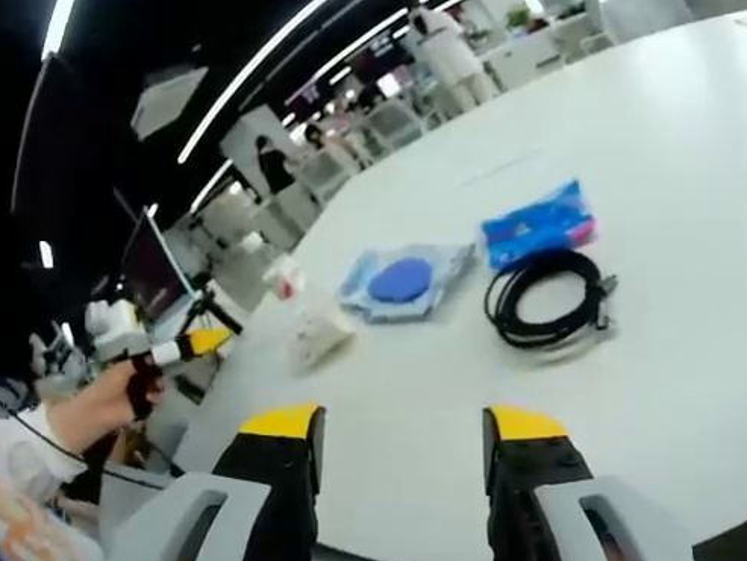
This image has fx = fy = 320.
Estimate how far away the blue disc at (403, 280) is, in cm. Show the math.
Real size ≈ 8.7 cm
Endpoints: (375, 298), (429, 265)
Size in the image = √((429 - 375)² + (298 - 265)²) = 63 px
Distance from the camera = focal length · real size / size in the image = 320 · 8.7 / 63 = 44.2 cm
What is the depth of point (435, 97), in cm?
288.2
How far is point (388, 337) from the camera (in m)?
0.373
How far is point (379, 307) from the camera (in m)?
0.422
